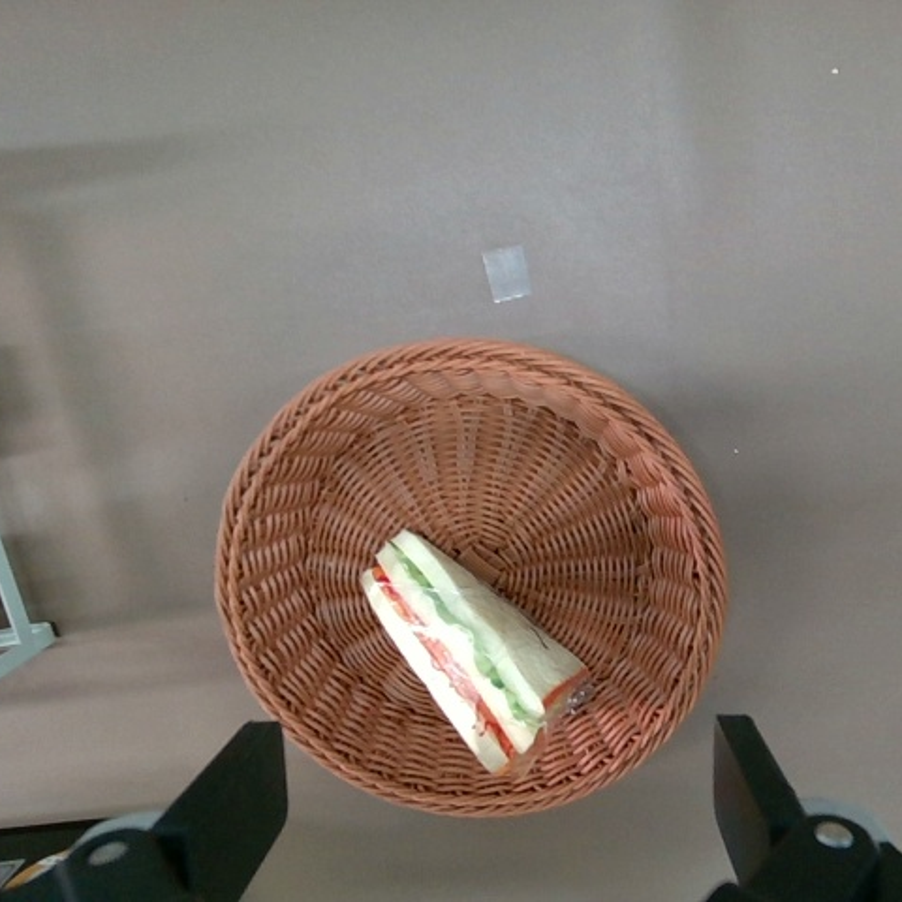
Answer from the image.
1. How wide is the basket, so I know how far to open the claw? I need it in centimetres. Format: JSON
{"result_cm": 29.8}
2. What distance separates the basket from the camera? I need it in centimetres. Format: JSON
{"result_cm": 46.8}
